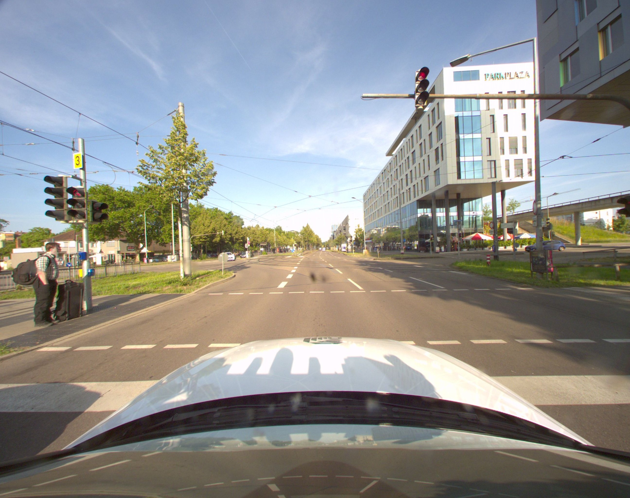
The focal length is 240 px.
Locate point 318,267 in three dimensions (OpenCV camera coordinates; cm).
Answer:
(-4, 148, 1749)

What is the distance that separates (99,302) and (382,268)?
13808 millimetres

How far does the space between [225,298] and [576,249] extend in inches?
1815

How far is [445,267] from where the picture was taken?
15.4 metres

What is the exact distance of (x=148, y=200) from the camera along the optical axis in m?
49.9

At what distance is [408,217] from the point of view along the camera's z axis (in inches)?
2100

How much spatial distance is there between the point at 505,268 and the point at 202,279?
15.6 metres

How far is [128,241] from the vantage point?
55.7 metres

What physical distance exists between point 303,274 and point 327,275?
4.80 feet

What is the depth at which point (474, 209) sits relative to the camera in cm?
4815

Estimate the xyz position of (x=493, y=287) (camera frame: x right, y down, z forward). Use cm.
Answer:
(610, 138, 828)

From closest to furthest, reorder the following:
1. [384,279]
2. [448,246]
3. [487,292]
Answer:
[487,292] < [384,279] < [448,246]

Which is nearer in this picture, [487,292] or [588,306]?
[588,306]

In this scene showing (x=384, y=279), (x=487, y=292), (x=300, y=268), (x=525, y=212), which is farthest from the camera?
(x=525, y=212)

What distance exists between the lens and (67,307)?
17.3ft

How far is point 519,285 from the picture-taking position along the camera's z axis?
8.62 metres

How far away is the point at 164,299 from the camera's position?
729 cm

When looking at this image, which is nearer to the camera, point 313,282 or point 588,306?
point 588,306

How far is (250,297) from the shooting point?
744cm

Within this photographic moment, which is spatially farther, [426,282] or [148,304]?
[426,282]

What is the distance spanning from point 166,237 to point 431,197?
177 ft

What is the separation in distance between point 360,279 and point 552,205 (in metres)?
51.5

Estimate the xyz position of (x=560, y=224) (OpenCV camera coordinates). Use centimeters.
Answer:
(5371, -511, 5260)
